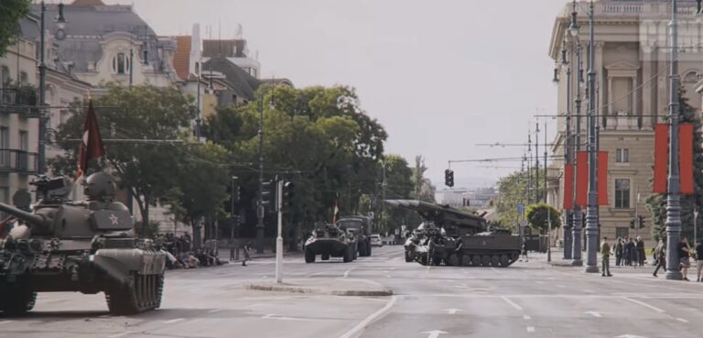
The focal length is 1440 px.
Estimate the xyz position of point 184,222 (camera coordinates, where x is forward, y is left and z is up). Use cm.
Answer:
(7662, 887, -282)

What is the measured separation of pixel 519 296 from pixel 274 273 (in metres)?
18.0

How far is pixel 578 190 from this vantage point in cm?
6544

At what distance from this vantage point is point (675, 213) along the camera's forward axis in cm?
4928

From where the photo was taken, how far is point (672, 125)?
49.6 m

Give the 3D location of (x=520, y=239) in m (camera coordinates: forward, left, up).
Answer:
(68.81, -8.06, -3.36)

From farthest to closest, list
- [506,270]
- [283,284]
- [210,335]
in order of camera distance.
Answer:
1. [506,270]
2. [283,284]
3. [210,335]

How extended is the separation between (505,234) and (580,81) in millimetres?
7978

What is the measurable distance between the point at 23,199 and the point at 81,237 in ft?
5.36

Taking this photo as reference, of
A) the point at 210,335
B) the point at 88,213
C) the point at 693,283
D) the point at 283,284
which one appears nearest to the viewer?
the point at 210,335

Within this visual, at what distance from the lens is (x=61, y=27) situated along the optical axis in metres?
69.0

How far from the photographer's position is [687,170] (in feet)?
160

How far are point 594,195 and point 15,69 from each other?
26.0 meters

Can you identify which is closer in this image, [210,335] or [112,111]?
[210,335]

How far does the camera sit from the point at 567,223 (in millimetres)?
75938

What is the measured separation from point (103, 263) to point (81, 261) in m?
0.50

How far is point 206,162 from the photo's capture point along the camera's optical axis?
71.9 metres

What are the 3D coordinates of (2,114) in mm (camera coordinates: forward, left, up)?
(61312, 14842, 2295)

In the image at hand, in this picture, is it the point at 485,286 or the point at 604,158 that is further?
the point at 604,158

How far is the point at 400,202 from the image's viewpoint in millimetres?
74438

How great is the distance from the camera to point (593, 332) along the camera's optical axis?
77.8 feet

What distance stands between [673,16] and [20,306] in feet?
95.6
